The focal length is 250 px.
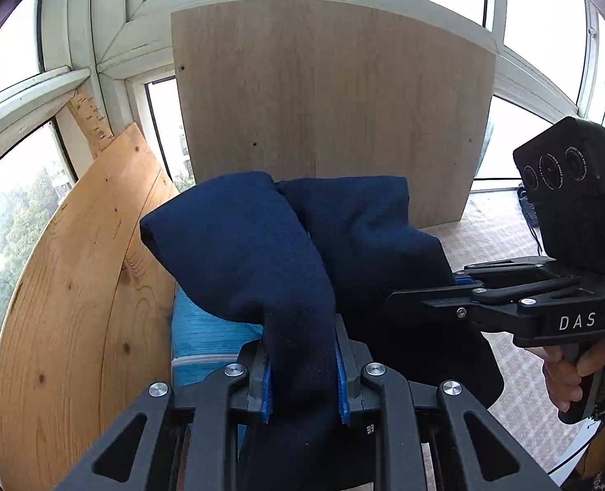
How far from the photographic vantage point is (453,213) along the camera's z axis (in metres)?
0.554

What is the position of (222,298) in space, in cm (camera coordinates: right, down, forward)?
(-3.3, 2.2, 9.9)

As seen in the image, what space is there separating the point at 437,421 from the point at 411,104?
43.9cm

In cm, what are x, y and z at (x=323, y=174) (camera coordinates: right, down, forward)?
(3.4, -11.4, 39.6)

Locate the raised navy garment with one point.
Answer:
[268,255]

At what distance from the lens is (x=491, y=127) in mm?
548

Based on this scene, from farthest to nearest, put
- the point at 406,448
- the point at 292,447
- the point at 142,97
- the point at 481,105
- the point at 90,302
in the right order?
the point at 481,105
the point at 142,97
the point at 90,302
the point at 292,447
the point at 406,448

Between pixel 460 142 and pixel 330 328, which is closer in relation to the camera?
pixel 330 328

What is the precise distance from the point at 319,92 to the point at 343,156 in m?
0.114

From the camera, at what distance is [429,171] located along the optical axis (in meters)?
0.451

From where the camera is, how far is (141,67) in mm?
212

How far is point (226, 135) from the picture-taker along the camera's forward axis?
0.312 metres

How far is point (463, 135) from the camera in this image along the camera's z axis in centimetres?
41.4

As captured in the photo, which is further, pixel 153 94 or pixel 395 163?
pixel 395 163

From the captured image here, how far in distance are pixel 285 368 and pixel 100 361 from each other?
7.70 inches

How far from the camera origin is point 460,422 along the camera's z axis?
4.9cm

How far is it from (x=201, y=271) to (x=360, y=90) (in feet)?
1.150

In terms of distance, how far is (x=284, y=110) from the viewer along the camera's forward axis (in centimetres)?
31.3
